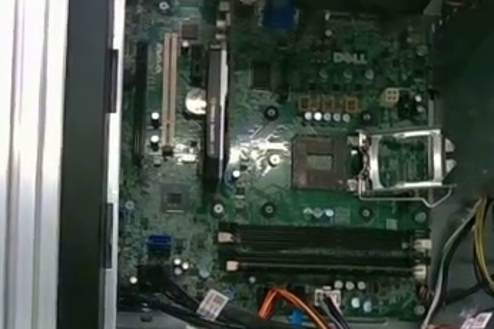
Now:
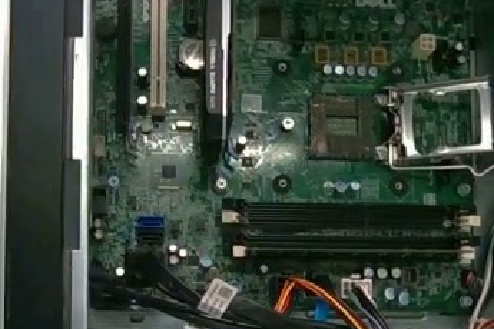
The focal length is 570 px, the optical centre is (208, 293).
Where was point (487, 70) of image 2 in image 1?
[442, 117]
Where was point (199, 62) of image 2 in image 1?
[202, 108]
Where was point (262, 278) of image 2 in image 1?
[251, 287]
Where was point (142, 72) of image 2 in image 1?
[155, 115]
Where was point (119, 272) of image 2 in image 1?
[133, 280]
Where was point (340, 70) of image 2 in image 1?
[318, 116]
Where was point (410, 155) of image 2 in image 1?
[375, 188]
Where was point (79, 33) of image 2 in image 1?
[114, 110]
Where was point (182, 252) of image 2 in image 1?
[185, 265]
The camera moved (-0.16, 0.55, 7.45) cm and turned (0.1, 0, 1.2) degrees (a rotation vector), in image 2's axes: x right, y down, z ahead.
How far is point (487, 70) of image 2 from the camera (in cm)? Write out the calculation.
Match in image 1: (442, 117)
Lens distortion: small
With the camera's turn undone = (442, 117) rotated by (-0.1, 0, -1.2) degrees = (438, 113)
Disparity in x = 438 − 487 = -49 px
Pixels from centre = 438 − 208 = 230 px
Depth = (focal length × move right − pixels from centre × move ahead) ÷ disparity = (570 × (-0.16) − 230 × 7.45) ÷ (-49) = (-91.2 − 1713.5) ÷ (-49) = -1804.7 ÷ (-49) = 36.8 cm
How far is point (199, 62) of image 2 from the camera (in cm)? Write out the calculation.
Match in image 1: (202, 108)
Lens distortion: small
With the camera's turn undone = (202, 108) rotated by (-0.1, 0, -1.2) degrees = (198, 109)
Disparity in y = 109 − 62 = 47 px
Pixels from centre = 109 − 293 = -184 px
Depth = (focal length × move down − pixels from centre × move ahead) ÷ disparity = (570 × 0.55 − (-184) × 7.45) ÷ 47 = (313.5 − (-1370.8)) ÷ 47 = 1684.3 ÷ 47 = 35.8 cm
